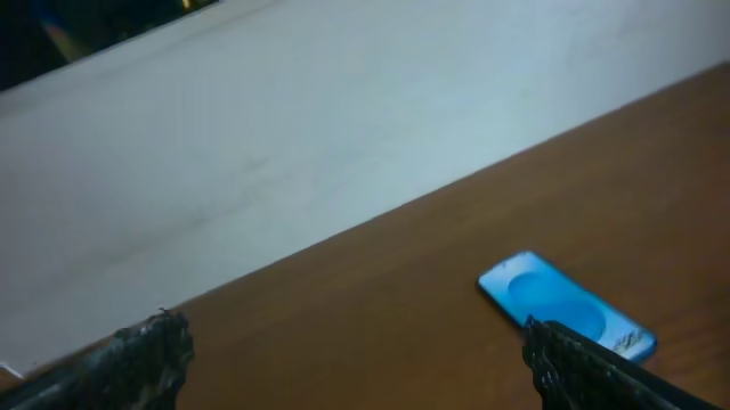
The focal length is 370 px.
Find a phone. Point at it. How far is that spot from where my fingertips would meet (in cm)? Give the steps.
Where the fingertips would meet: at (362, 336), depth ~ 9.5 cm
Phone: at (526, 285), depth ~ 39.5 cm
Ahead = object depth - fingertip depth = 39.5 - 9.5 = 30.0 cm
Right of the fingertips ~ 17.3 cm
Down from the fingertips ~ 5.2 cm
Distance = sqrt(ahead**2 + right**2 + down**2) = sqrt(30.0**2 + 17.3**2 + 5.2**2) = 35.0 cm
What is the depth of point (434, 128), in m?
0.611
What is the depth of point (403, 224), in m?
0.600
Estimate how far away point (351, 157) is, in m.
0.601
